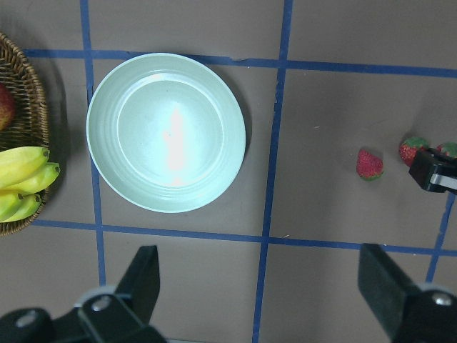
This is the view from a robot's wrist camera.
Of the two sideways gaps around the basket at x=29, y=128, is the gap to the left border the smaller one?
Yes.
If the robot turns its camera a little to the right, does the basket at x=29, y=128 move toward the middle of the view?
No.
